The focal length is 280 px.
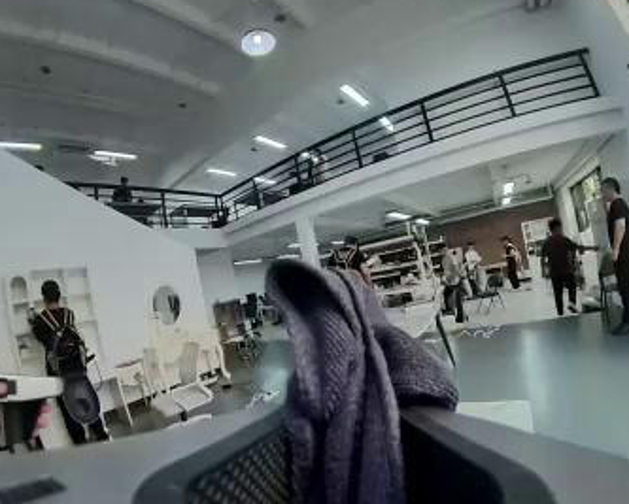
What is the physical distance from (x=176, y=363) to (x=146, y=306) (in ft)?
2.92

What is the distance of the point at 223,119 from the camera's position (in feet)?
22.53

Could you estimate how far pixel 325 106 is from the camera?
7.18 meters

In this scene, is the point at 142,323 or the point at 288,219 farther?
the point at 288,219

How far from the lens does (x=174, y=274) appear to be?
4275mm

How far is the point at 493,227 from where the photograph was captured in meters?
6.29

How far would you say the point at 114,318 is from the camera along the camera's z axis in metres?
3.29

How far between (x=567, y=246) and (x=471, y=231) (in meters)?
2.97

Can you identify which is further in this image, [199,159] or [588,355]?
[199,159]

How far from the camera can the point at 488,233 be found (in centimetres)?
636.9

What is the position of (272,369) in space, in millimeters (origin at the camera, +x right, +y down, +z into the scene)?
(-659, 1770, 4129)

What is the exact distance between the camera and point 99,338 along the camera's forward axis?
3037 mm

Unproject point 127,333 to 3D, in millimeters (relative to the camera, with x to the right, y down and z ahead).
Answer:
(-2486, 1031, 3385)

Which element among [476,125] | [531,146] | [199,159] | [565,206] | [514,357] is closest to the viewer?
[514,357]

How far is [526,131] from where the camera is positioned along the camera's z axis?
306.8 centimetres

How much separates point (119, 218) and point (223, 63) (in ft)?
13.62

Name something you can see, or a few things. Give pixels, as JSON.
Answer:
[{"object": "cloth", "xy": [340, 436]}]

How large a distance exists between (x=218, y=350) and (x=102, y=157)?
704.3 cm
